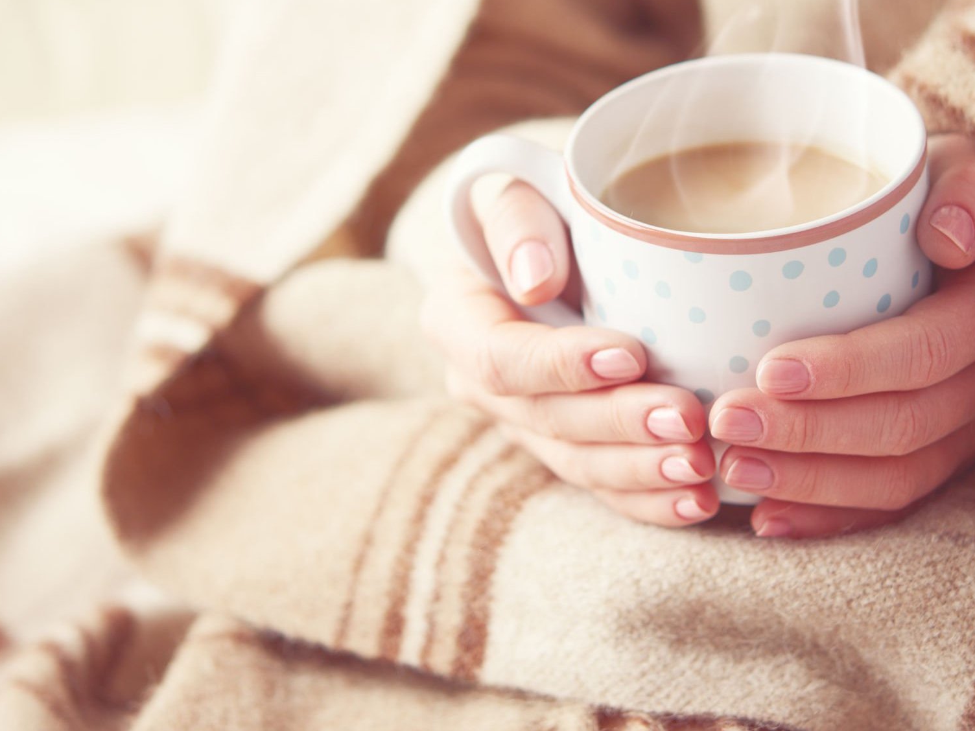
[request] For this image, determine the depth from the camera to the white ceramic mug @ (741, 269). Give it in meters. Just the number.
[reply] 0.359
